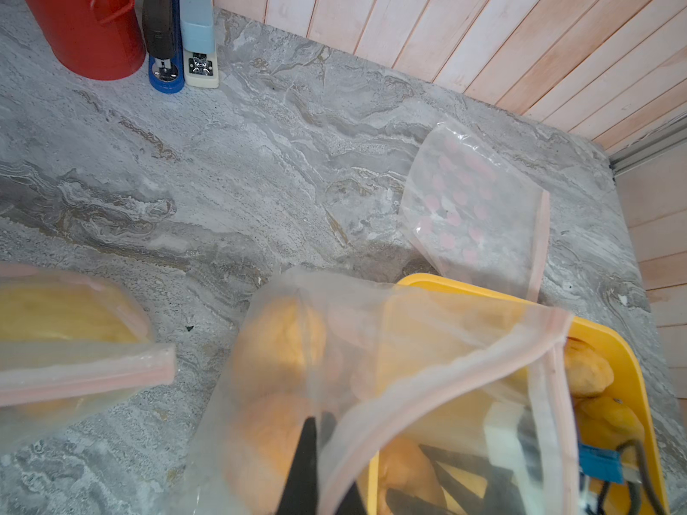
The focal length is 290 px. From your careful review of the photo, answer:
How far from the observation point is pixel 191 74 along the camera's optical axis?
327 millimetres

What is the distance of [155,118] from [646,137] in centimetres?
86.2

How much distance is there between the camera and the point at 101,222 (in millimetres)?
258

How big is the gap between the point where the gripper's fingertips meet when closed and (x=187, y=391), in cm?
21.2

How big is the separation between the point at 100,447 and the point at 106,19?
0.353 metres

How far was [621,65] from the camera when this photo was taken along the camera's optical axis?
499 millimetres

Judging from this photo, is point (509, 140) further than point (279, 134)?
Yes

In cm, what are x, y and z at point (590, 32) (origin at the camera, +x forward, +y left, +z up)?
(45.2, -35.1, 30.1)

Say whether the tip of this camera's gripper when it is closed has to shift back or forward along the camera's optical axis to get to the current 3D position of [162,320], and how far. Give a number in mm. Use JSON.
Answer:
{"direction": "forward", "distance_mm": 161}

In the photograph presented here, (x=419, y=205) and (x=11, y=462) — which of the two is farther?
(x=419, y=205)

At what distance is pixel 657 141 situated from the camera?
2.009 feet

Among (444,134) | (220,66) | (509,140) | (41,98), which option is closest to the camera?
(41,98)

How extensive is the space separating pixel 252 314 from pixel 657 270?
750mm

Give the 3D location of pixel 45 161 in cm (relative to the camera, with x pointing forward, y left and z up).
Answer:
(25.5, 28.6, 8.7)

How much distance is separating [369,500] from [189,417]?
16.5 cm

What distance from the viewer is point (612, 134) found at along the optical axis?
621 millimetres

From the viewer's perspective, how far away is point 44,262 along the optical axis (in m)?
0.233

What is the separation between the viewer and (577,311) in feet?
1.532

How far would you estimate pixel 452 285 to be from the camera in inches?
12.27

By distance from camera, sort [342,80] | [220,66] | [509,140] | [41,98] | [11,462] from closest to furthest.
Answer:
[11,462]
[41,98]
[220,66]
[342,80]
[509,140]

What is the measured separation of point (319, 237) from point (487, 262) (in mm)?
248

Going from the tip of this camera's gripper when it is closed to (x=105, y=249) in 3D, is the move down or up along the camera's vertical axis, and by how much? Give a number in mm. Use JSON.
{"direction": "up", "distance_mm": 59}

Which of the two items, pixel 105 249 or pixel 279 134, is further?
pixel 279 134

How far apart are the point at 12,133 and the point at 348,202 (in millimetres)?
345

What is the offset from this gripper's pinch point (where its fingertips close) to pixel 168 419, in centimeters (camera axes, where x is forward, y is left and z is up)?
(14.2, 14.4, -7.9)

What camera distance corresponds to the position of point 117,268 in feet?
0.830

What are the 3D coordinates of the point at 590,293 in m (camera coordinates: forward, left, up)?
(0.490, -0.388, -0.054)
